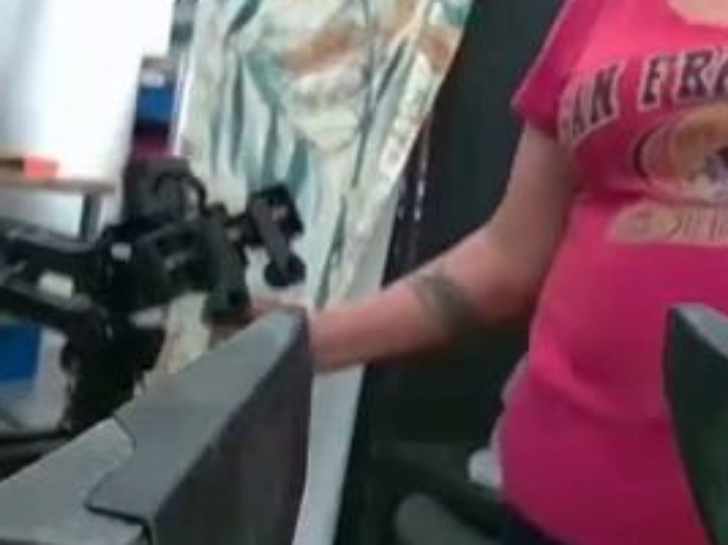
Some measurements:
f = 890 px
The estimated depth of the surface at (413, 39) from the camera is 1.97 m.
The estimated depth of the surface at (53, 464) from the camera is 0.07 m.
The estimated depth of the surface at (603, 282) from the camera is 0.59 m.
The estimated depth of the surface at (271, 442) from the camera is 0.09 m.
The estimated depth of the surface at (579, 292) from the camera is 0.61 m.
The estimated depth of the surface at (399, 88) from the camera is 1.97 m.
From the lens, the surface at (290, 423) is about 0.09 m away.
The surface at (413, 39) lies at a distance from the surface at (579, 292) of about 1.46 m.
